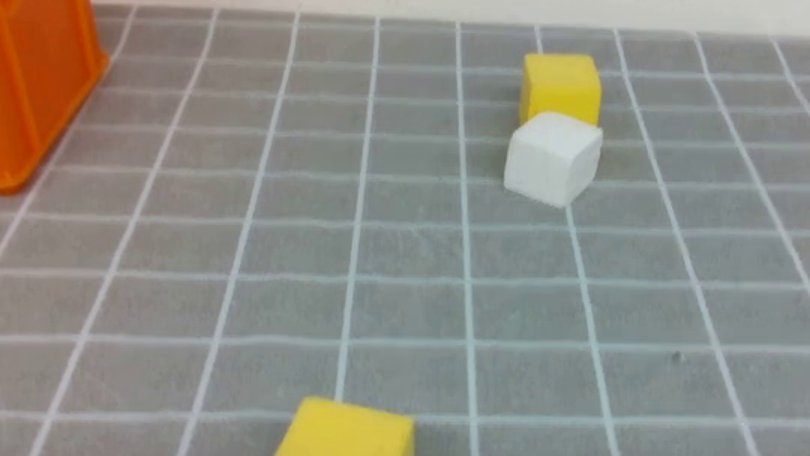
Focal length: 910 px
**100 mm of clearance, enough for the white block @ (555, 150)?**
Yep.

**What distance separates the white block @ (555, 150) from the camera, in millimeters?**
416 mm.

